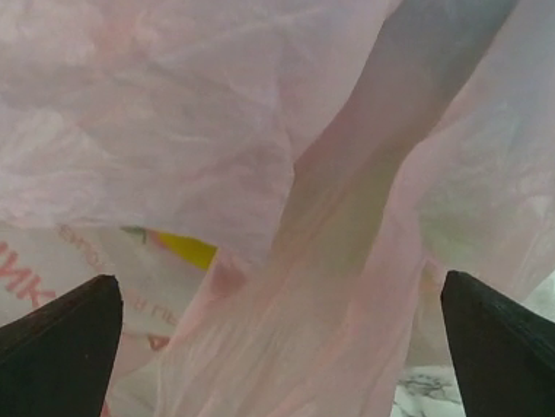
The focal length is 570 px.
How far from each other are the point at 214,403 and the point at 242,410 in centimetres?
1.0

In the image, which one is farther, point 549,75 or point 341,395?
point 549,75

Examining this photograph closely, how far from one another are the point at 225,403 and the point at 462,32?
20.7 cm

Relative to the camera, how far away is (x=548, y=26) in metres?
0.260

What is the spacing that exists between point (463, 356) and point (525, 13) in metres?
0.199

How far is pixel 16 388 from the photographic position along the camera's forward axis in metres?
0.096

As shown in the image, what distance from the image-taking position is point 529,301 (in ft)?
0.996

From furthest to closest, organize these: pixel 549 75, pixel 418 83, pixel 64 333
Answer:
pixel 418 83 → pixel 549 75 → pixel 64 333

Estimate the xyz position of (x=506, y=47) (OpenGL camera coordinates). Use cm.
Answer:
(10.6, 7.5, -25.9)

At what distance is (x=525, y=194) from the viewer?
0.254 meters

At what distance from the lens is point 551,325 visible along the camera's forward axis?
0.100 metres

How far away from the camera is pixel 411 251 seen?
0.212 m

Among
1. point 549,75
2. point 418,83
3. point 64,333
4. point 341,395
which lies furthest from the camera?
point 418,83

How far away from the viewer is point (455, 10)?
280mm

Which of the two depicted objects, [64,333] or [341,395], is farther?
[341,395]

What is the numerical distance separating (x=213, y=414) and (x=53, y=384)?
4.22 inches

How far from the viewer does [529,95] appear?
9.96 inches

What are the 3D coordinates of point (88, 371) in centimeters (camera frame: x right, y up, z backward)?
(-4.1, -3.5, -12.6)

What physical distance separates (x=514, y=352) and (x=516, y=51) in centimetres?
20.0

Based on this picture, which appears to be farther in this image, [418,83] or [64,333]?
[418,83]

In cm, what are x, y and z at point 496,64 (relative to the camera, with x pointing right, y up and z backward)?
(9.9, 6.5, -25.5)

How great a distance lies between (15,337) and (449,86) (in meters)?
0.241

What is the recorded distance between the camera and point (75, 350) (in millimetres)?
119
